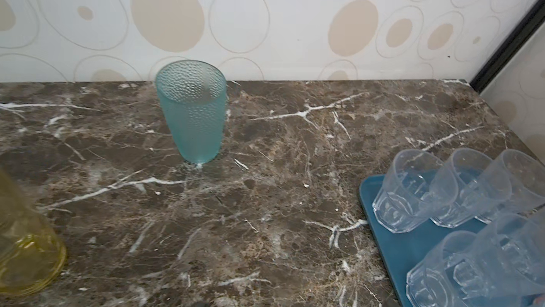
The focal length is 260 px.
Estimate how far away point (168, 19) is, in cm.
41.5
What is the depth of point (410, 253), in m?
0.364
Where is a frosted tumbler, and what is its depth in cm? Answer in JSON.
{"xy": [191, 83], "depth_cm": 34.0}
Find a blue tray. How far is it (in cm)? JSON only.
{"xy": [402, 249], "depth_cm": 36.5}
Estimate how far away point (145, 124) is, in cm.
40.5
